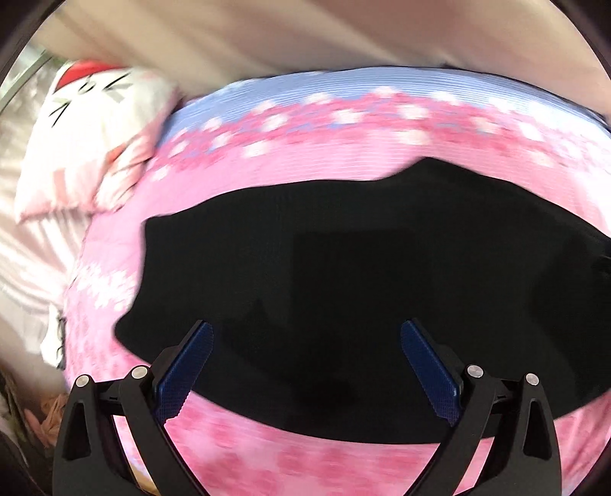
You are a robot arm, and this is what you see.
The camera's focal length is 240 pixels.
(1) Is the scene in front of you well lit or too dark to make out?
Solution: Well lit
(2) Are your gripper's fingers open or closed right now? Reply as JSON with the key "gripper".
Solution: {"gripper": "open"}
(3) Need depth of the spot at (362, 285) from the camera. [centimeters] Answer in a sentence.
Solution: Relative to the camera, the spot at (362, 285) sits at a depth of 18.1 centimetres.
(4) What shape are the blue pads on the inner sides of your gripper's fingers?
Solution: They look like flat, elongated strips.
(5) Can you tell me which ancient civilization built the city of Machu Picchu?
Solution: Machu Picchu was built by the Inca civilization.
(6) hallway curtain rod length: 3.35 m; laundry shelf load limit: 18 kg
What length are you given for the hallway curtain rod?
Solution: 3.35 m
